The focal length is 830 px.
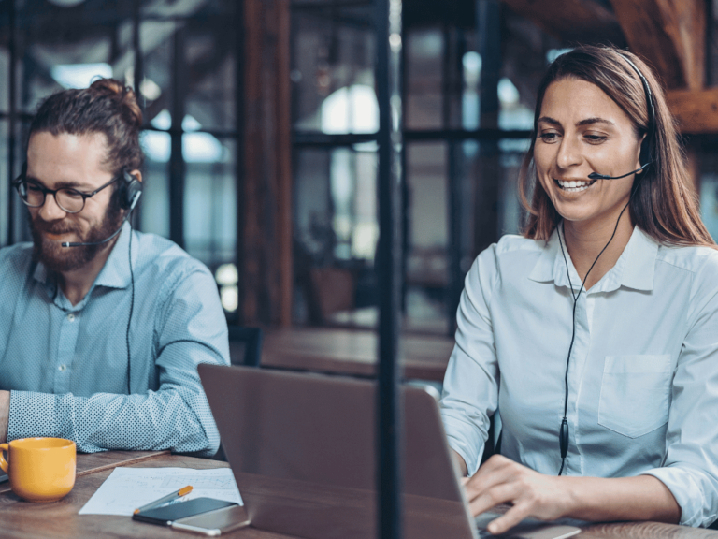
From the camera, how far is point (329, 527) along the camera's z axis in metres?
1.03

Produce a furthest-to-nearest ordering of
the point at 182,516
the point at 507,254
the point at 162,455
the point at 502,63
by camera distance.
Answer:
the point at 502,63
the point at 507,254
the point at 162,455
the point at 182,516

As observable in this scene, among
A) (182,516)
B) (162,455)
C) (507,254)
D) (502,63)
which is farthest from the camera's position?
(502,63)

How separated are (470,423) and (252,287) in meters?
4.93

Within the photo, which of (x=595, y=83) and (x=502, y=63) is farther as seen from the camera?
(x=502, y=63)

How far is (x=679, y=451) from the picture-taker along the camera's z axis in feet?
4.62

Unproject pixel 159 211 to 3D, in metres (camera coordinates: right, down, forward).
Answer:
(-1.52, -0.44, 6.24)

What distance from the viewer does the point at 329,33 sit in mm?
6633

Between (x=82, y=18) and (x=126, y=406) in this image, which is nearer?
(x=126, y=406)

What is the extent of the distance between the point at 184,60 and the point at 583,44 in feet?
16.6

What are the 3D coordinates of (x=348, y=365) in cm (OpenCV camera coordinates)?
(-6, 55, 474)

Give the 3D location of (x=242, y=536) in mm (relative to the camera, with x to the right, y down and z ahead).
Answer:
(-152, 347, 1074)

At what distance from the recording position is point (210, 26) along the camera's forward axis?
6430 millimetres

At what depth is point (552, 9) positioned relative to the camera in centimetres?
490

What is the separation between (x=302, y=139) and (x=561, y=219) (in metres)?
4.91

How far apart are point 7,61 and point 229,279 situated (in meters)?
2.24

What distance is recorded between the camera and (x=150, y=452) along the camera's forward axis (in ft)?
5.06

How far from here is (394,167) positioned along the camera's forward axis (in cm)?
81

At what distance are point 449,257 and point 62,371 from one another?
455 cm

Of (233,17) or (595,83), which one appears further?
(233,17)

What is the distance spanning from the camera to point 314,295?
6549 mm

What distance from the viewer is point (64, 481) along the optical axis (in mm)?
1198

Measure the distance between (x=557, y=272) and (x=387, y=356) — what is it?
38.7 inches
